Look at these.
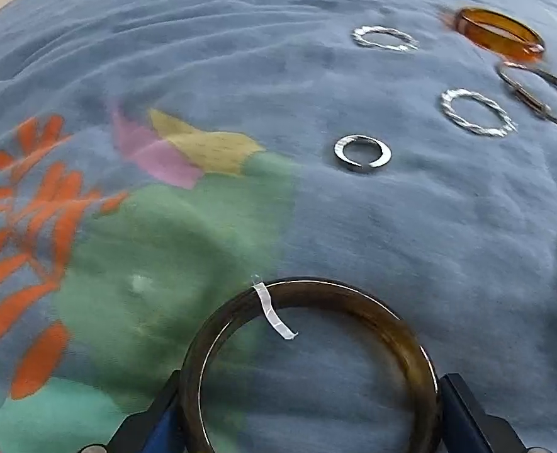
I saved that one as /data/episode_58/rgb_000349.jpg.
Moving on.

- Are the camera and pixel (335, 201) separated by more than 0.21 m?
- No.
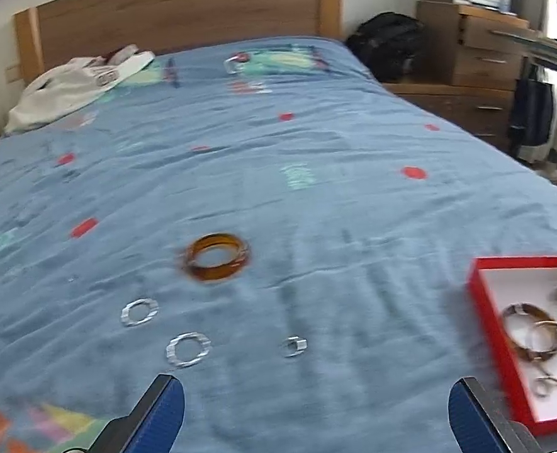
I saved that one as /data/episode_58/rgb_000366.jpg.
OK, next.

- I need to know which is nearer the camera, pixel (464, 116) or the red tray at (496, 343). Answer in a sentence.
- Between pixel (464, 116) and the red tray at (496, 343), the lens is nearest to the red tray at (496, 343).
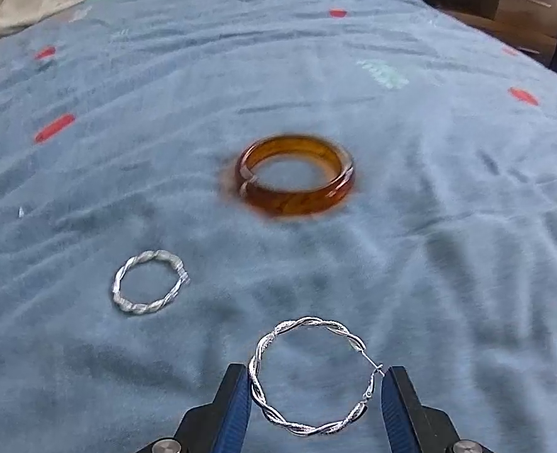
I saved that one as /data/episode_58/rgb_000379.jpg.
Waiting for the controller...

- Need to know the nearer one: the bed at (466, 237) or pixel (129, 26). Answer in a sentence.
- Comparing how far the bed at (466, 237) and pixel (129, 26) are from the camera, the nearer is the bed at (466, 237).
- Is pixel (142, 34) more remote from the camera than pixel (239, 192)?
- Yes.
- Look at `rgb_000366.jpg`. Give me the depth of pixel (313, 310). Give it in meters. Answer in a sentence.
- Relative to the camera, pixel (313, 310) sits at a depth of 0.383 m.
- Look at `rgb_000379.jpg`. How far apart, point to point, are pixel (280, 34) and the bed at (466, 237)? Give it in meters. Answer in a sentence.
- Measured in 3D, the distance from pixel (280, 34) to the bed at (466, 237) is 0.420 m.
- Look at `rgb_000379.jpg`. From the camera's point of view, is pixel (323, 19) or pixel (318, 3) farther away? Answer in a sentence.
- Of pixel (318, 3) and pixel (323, 19), the camera is farther from pixel (318, 3).
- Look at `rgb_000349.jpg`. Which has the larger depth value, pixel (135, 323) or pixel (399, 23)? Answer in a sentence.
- Comparing pixel (135, 323) with pixel (399, 23), the object at greater depth is pixel (399, 23).
